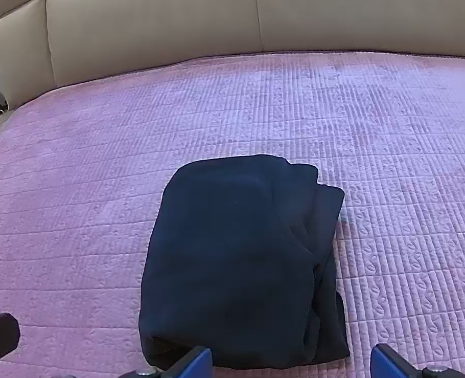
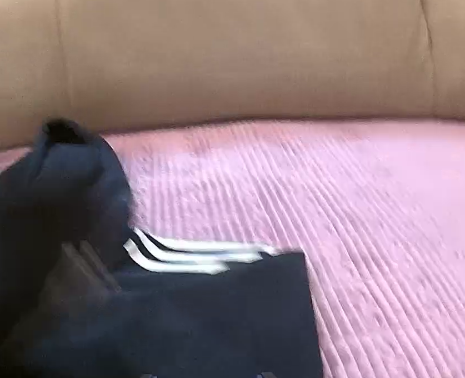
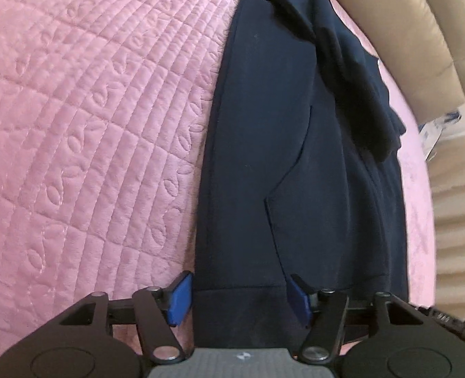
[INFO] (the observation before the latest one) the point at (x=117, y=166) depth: 538 millimeters.
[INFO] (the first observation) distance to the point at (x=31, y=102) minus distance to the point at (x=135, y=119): 266 millimeters.
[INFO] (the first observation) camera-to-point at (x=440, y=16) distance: 890 millimeters.
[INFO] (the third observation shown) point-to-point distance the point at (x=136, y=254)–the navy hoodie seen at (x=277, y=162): 135 millimeters.
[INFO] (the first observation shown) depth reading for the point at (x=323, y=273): 426 millimeters.
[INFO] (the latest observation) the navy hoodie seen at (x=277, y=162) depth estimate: 214 millimeters.
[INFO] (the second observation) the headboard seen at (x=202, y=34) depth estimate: 660 millimeters.
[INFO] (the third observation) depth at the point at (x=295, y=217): 206 millimeters.
